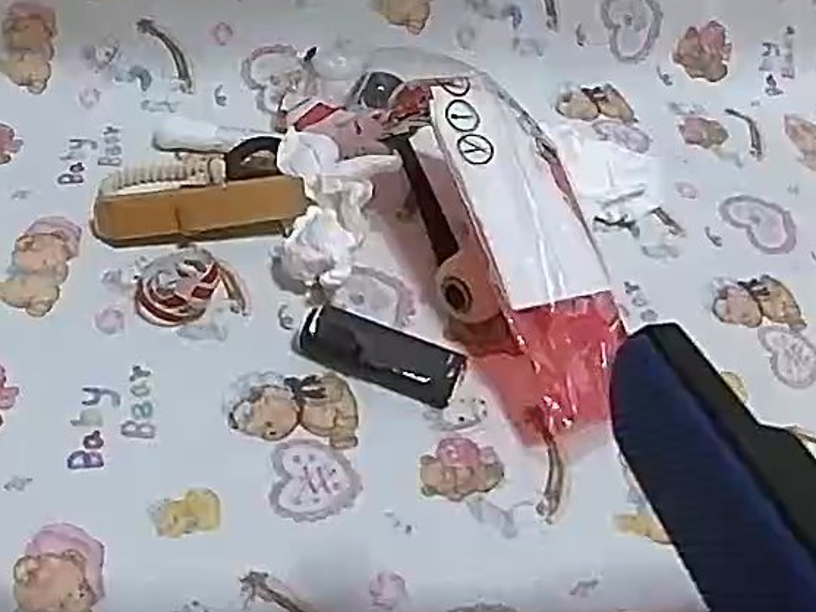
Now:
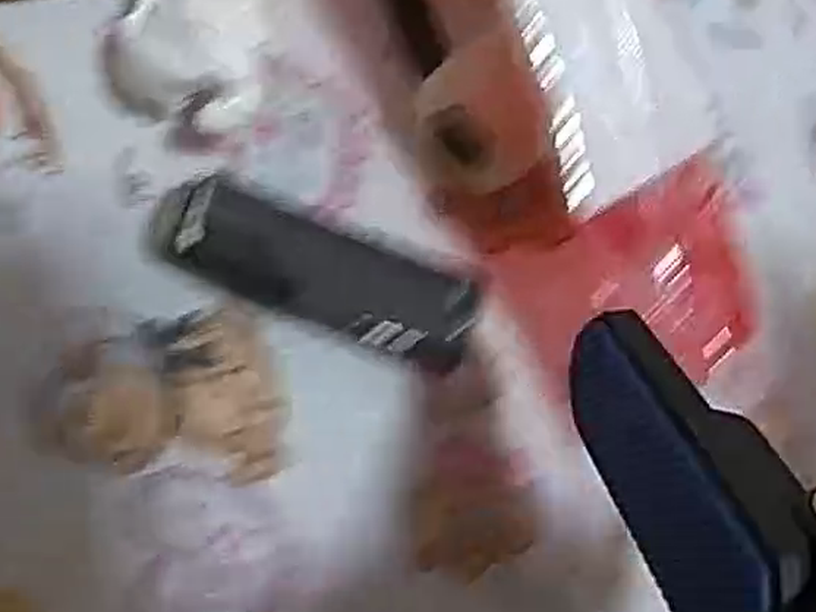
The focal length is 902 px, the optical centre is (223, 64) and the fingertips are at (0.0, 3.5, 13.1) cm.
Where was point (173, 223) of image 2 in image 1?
[303, 329]
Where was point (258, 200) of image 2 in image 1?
[346, 312]
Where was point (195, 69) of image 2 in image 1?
[317, 255]
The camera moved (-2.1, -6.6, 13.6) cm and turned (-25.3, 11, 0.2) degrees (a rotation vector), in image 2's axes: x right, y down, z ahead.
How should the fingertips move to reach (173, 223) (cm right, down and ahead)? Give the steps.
Match in image 1: (303, 329)
Lens distortion: small
Corrected for the turn = (303, 329) rotated by (25.3, -11, -0.2) degrees = (127, -79)
Shift in y = -79 − 223 = -302 px
Pixels from centre = -79 − 64 = -143 px
Depth = (focal length × move down − pixels from centre × move ahead) ÷ shift = (902 × (-6.6) − (-143) × 13.6) ÷ (-302) = (-5953.2 − (-1944.8)) ÷ (-302) = -4008.4 ÷ (-302) = 13.3 cm
Right of the camera = (x − centre x) × depth ÷ focal length = (173 − 223) × 13.3 ÷ 902 = -0.7 cm
Down from the camera = (y − centre y) × depth ÷ focal length = (223 − 64) × 13.3 ÷ 902 = 2.3 cm
From the fingertips = (right, down, depth) − fingertips = (-0.7, 2.3, 13.3) − (0.0, 3.5, 13.1) = (-0.7, -1.2, 0.2) cm
Would closing now pinch that exact spot? maybe
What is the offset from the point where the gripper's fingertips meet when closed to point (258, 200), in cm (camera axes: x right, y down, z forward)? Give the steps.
Match in image 1: (346, 312)
Lens distortion: small
Corrected for the turn = (346, 312) rotated by (25.3, -11, -0.2) degrees = (169, -96)
Shift in y = -96 − 200 = -296 px
Pixels from centre = -96 − 64 = -160 px
Depth = (focal length × move down − pixels from centre × move ahead) ÷ shift = (902 × (-6.6) − (-160) × 13.6) ÷ (-296) = (-5953.2 − (-2176)) ÷ (-296) = -3777.2 ÷ (-296) = 12.8 cm
Right of the camera = (x − centre x) × depth ÷ focal length = (258 − 223) × 12.8 ÷ 902 = 0.5 cm
Down from the camera = (y − centre y) × depth ÷ focal length = (200 − 64) × 12.8 ÷ 902 = 1.9 cm
From the fingertips = (right, down, depth) − fingertips = (0.5, 1.9, 12.8) − (0.0, 3.5, 13.1) = (0.5, -1.6, -0.3) cm
Would closing now pinch that exact spot? maybe
